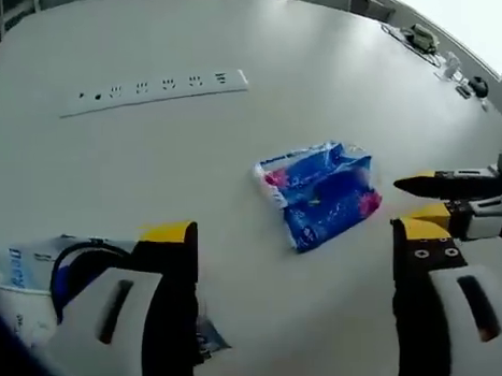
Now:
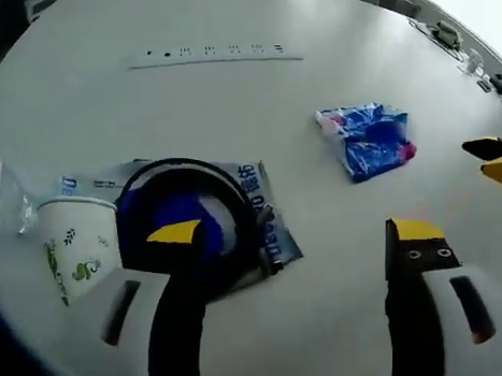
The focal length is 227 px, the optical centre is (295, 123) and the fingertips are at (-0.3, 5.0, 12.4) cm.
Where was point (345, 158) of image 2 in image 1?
[287, 227]
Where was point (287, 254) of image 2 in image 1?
[214, 344]
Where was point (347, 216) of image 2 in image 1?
[288, 295]
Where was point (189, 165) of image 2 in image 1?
[105, 249]
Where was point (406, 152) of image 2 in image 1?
[369, 203]
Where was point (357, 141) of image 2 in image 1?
[303, 204]
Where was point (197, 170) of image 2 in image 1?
[113, 254]
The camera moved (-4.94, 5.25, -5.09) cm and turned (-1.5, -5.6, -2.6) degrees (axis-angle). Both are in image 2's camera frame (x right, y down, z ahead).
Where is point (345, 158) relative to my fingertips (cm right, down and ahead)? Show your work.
Match in image 1: (287, 227)
Lens distortion: too large to triangulate
Depth ≈ 25.5 cm
Right of the camera ≈ 5.8 cm
Down from the camera ≈ 4.1 cm
From the fingertips = (right, down, depth) - fingertips = (5.8, 4.1, 25.5) - (-0.3, 5.0, 12.4) = (6.1, -0.9, 13.1) cm
Would the fingertips close on that exact spot? no
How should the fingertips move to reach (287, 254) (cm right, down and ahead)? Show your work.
Match in image 1: (214, 344)
Lens distortion: too large to triangulate
Depth ≈ 15.5 cm
Right of the camera ≈ -0.6 cm
Down from the camera ≈ 10.2 cm
From the fingertips = (right, down, depth) - fingertips = (-0.6, 10.2, 15.5) - (-0.3, 5.0, 12.4) = (-0.3, 5.2, 3.1) cm
Would the fingertips close on that exact spot? no
